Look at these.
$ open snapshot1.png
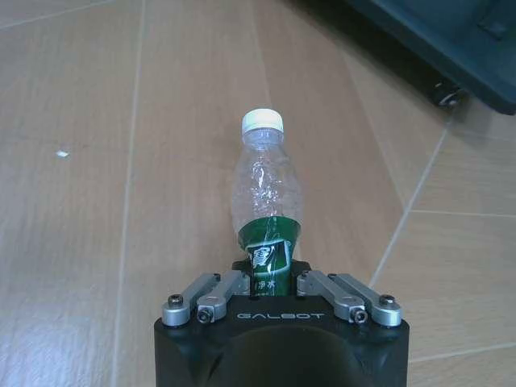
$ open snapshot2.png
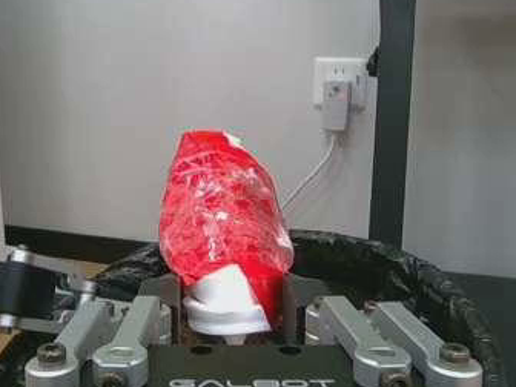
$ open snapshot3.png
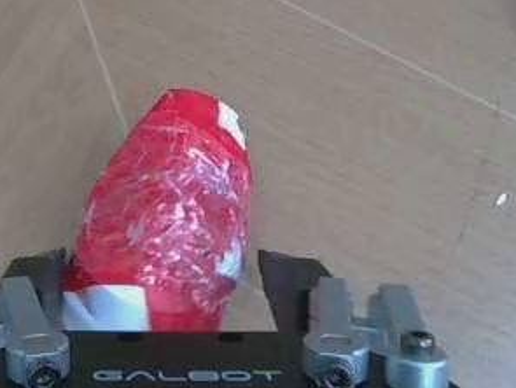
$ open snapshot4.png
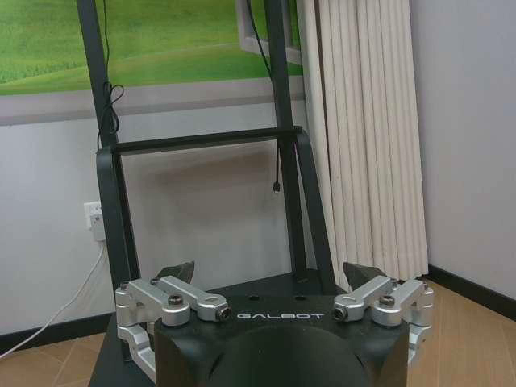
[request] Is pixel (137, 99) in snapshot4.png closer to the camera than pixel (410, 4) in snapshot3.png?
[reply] No
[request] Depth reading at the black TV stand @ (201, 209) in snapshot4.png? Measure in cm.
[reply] 107.4 centimeters
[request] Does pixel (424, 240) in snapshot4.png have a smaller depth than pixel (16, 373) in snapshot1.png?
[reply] No
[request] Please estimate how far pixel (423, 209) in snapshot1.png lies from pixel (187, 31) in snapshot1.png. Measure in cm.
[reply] 32.4 centimeters
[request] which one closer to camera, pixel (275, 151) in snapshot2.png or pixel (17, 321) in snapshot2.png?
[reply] Pixel (17, 321) in snapshot2.png
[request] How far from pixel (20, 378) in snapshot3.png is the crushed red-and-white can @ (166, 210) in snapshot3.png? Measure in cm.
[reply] 8.1 centimeters
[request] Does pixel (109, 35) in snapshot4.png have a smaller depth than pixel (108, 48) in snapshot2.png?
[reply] Yes
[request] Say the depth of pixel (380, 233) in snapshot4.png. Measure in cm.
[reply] 107.2 centimeters
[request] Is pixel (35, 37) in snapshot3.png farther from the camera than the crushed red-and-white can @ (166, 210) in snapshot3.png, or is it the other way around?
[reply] Pixel (35, 37) in snapshot3.png
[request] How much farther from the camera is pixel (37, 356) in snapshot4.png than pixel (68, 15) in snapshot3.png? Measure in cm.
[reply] 65.8 centimeters
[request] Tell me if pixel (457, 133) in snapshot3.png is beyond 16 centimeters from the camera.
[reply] Yes
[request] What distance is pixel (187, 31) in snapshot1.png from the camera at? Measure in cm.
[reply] 35.4 centimeters
